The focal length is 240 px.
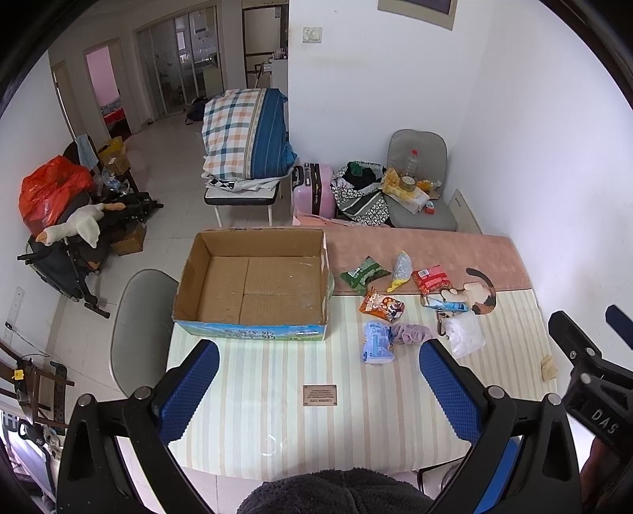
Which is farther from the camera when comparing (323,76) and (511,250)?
(323,76)

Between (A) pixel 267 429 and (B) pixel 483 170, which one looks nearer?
(A) pixel 267 429

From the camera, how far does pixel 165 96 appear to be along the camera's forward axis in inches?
114.32

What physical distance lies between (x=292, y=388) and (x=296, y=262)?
0.334 metres

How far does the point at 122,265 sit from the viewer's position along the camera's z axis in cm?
145.8

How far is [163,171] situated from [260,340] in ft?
8.319

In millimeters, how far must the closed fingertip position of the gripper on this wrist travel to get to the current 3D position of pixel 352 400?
444

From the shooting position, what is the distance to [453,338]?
0.534 meters

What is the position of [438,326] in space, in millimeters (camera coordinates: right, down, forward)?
(325, 154, 586)

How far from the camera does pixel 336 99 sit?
3.397ft

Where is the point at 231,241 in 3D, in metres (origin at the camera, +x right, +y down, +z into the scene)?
(-0.233, -0.074, 0.620)

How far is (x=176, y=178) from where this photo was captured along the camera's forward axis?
2037mm

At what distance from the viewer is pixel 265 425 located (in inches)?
17.39

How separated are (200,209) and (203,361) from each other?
2.002 meters

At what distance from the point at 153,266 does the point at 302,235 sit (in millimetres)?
1445

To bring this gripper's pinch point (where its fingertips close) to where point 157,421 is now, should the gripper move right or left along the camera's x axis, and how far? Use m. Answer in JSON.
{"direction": "left", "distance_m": 0.056}

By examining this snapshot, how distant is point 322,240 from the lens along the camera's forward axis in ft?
1.973

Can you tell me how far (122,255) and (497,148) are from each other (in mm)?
2576

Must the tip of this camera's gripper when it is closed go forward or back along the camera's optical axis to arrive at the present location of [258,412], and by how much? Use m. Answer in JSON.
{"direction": "forward", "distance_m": 0.326}

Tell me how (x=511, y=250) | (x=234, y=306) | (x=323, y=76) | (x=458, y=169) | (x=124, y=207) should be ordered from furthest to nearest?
(x=124, y=207), (x=458, y=169), (x=323, y=76), (x=511, y=250), (x=234, y=306)

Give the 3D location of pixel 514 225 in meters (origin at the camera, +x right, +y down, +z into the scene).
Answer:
(0.831, -0.187, 0.769)

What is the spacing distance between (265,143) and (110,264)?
62.50 inches

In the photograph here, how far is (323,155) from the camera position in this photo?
1333 mm

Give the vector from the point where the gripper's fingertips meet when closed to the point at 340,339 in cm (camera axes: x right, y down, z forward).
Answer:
(5.2, 13.2, 43.2)

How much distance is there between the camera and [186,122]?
278.7 centimetres

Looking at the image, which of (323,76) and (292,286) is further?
(323,76)

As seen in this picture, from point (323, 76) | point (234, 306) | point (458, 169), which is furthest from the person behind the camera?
point (458, 169)
